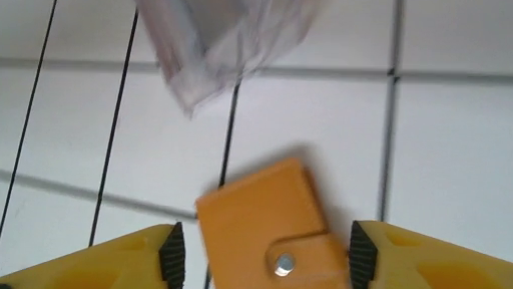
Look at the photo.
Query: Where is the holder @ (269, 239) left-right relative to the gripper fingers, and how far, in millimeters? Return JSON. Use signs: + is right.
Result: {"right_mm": 4}
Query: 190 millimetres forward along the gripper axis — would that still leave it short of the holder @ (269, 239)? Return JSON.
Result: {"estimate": false}
